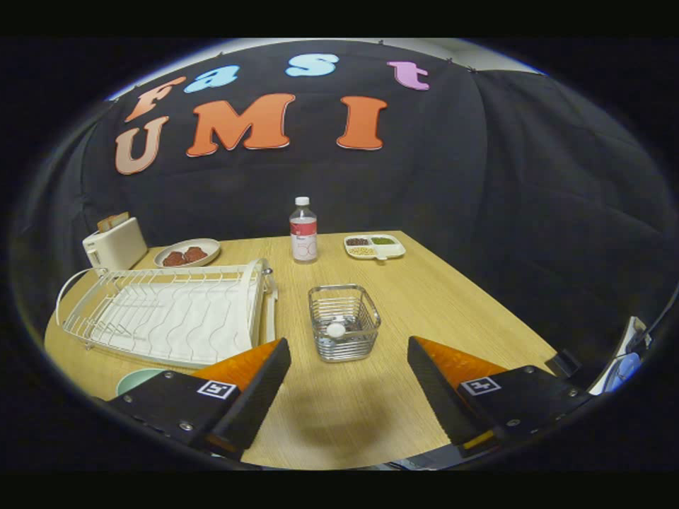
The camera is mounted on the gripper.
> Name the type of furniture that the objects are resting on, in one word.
Table
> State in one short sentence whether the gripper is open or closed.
The gripper is open.
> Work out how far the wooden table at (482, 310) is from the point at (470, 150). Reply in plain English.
As the crow flies, the wooden table at (482, 310) to the point at (470, 150) is 68.4 cm.
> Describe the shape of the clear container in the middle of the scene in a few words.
Square with an open top
